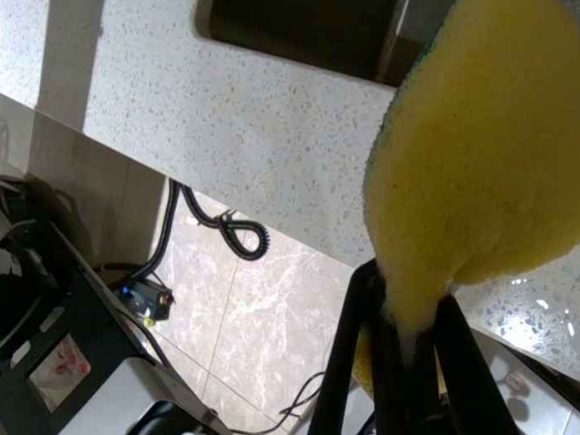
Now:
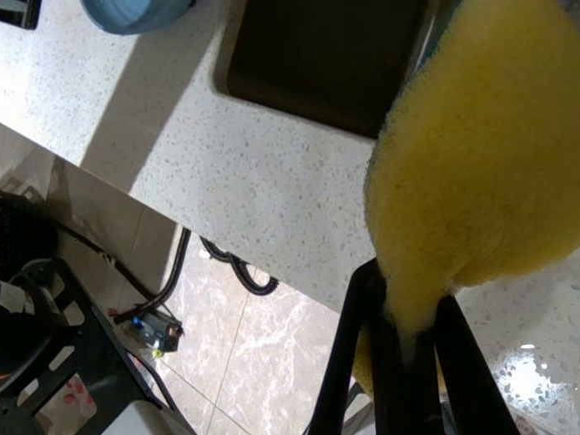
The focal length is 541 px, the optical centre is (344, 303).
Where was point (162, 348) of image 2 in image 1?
[153, 317]
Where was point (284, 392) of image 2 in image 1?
[278, 356]
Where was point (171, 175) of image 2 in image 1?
[155, 126]
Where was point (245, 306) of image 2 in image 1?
[235, 272]
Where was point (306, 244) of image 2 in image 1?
[296, 189]
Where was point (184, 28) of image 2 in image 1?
out of view
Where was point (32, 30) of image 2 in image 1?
out of view
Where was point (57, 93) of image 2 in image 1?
[32, 45]
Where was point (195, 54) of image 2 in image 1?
out of view
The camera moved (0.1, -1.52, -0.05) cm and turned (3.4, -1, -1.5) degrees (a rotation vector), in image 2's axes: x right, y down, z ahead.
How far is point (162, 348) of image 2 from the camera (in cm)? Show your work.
Same point in image 1: (153, 317)
Lens distortion: small
Corrected for the turn = (153, 317) rotated by (-3.4, 1, 1.5) degrees = (162, 344)
Shift in y = 344 - 348 = -4 px, too small to triangulate
Depth: about 178.7 cm
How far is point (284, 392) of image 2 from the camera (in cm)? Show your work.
Same point in image 1: (278, 356)
Lens distortion: small
Corrected for the turn = (278, 356) rotated by (-3.4, 1, 1.5) degrees = (285, 387)
Shift in y = 387 - 392 = -5 px, too small to triangulate
Depth: about 151.1 cm
